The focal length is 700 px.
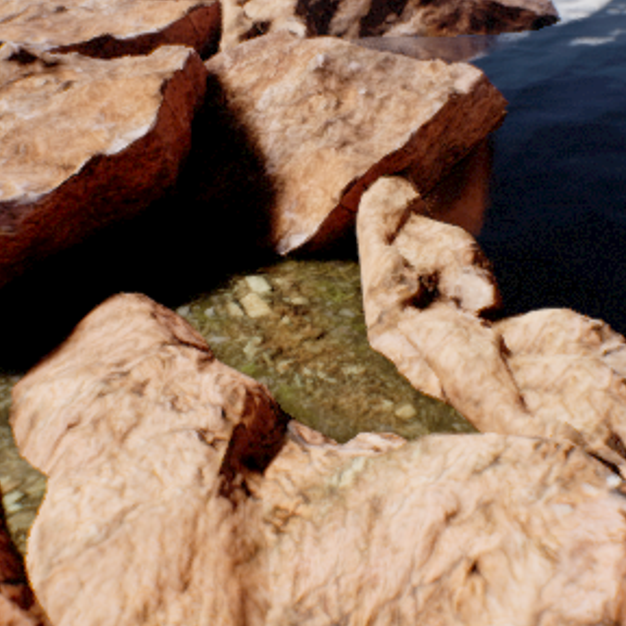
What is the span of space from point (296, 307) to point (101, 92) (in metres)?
21.7

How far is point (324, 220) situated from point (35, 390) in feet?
71.3

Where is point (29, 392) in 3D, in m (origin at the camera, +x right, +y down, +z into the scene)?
(-12.86, 3.33, 32.15)

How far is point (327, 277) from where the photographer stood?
44.8 meters

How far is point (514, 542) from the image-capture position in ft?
71.5

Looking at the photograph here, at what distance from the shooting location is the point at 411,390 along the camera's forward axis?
1418 inches

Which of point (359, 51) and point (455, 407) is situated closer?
point (455, 407)

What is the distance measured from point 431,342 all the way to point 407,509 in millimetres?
14513

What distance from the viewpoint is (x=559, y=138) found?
5852 cm

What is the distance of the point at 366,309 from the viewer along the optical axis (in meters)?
40.9

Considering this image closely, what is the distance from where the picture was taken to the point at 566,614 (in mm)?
20666

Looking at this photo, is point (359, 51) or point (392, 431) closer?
point (392, 431)

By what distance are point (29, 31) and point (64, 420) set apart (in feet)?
179

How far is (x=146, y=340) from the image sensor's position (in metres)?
33.2

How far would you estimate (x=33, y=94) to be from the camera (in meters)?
50.8

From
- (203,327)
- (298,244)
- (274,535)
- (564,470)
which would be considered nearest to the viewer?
(564,470)

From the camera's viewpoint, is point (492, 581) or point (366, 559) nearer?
point (492, 581)

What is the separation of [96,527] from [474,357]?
1890 cm

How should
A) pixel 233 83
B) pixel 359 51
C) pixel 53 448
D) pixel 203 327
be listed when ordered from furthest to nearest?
pixel 233 83, pixel 359 51, pixel 203 327, pixel 53 448

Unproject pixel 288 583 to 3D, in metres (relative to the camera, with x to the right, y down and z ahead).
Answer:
(-0.86, 8.50, 24.51)

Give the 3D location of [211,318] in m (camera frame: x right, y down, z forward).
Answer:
(-5.77, 0.02, 39.94)

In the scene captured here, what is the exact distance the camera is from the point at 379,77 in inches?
2199

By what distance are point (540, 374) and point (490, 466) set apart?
12418mm
